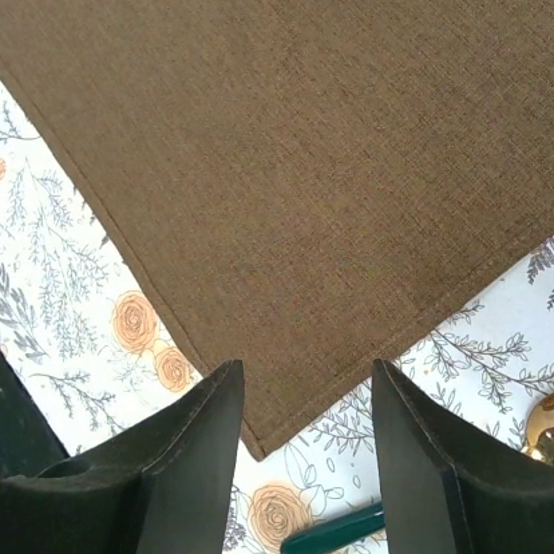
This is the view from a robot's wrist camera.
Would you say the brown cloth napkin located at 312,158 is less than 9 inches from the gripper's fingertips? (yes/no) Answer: Yes.
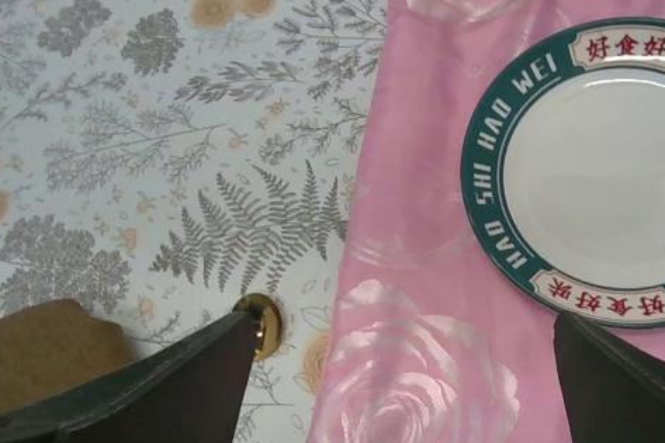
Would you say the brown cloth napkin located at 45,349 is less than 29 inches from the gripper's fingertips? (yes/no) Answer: Yes.
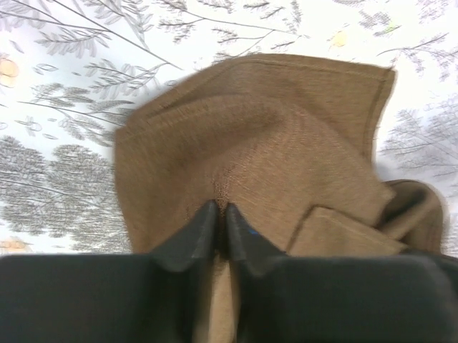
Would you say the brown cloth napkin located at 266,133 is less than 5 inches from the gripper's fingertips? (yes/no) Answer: Yes.
